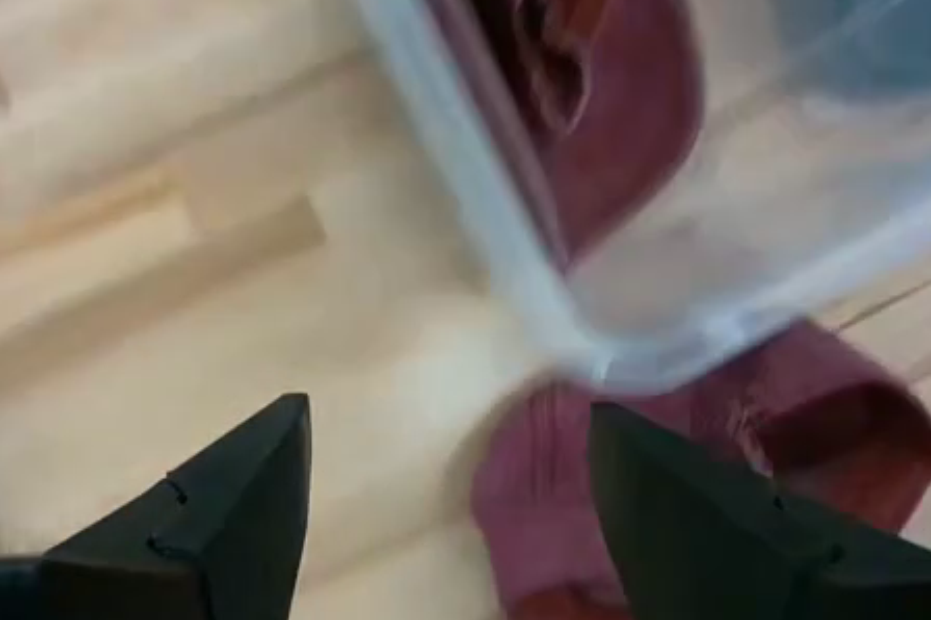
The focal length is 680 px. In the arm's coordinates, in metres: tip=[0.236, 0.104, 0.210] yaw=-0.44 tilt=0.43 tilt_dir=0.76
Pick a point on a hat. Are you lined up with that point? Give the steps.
Hat: pixel (799, 410)
Where the gripper would land: (347, 372)
Gap right in the picture ≈ 0.194 m
Gap up in the picture ≈ -0.016 m
Picture right, in the arm's axes = (cos(yaw), sin(yaw)) = (cos(-0.44), sin(-0.44)) = (0.905, -0.426)
Picture up, in the arm's axes = (-sin(yaw), cos(yaw)) = (0.426, 0.905)
Move = gap right · picture right + gap up · picture up = 0.194 · (0.905, -0.426) + (-0.016) · (0.426, 0.905) = (0.169, -0.097) m
Goal = tip + move = (0.236, 0.104) + (0.169, -0.097) = (0.405, 0.007) m
Distance to move = √(0.169² + (-0.097)²) = 0.195 m
Lined up (within 0.02 m)? 0.195 ≥ 0.02, so no
